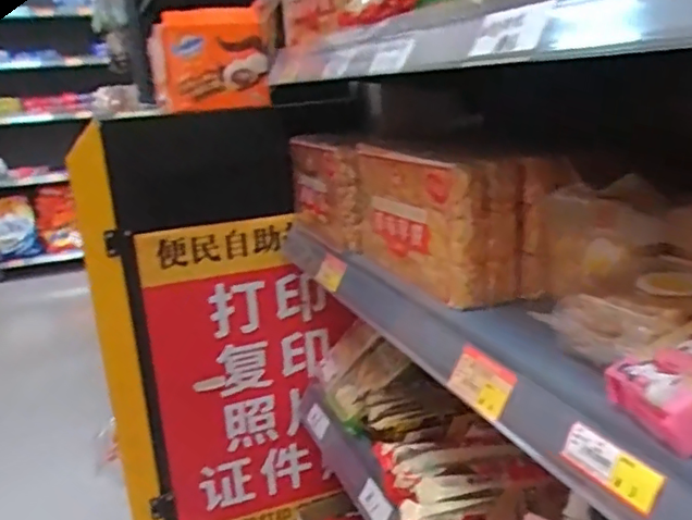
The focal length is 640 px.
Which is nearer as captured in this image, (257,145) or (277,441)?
(257,145)

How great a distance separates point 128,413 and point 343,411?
0.370m

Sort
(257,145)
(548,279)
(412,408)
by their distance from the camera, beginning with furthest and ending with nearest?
(257,145) > (412,408) > (548,279)

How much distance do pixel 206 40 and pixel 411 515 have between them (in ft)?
2.245

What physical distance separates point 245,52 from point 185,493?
2.336 ft

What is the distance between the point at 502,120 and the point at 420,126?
0.529ft

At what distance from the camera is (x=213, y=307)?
1.017 metres

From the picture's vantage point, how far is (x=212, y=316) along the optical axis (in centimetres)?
101.7

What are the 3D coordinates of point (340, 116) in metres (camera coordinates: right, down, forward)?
(-0.009, -0.222, 0.997)

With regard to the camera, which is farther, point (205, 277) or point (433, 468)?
point (205, 277)

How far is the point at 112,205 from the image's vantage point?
0.937 meters

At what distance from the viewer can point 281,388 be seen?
108.8cm

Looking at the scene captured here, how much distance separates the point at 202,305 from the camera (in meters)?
1.007

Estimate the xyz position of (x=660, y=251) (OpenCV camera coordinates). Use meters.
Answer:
(0.246, -0.006, 0.501)

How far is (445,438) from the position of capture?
774 millimetres

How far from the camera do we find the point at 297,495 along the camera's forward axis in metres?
1.129

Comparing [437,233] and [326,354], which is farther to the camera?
[326,354]

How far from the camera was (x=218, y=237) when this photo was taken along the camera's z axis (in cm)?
100.5

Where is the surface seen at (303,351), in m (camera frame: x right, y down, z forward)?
(-0.072, 0.154, 1.080)

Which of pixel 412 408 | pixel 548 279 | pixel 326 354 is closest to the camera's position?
pixel 548 279

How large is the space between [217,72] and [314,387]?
1.679ft

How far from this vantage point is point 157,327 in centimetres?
100.7

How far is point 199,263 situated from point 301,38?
383 millimetres
